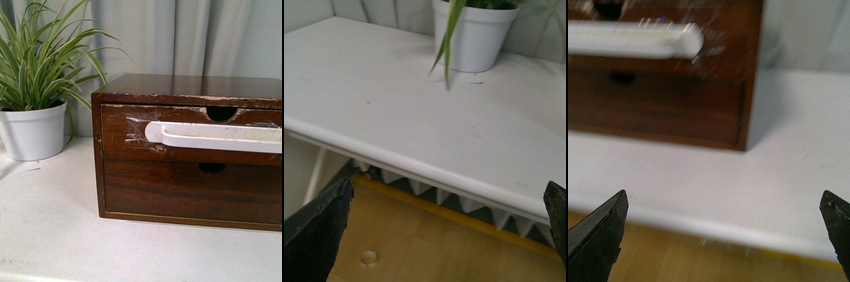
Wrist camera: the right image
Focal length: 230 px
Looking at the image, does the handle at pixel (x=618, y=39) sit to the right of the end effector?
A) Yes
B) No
B

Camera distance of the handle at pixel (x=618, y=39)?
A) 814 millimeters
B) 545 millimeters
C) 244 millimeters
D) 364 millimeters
C

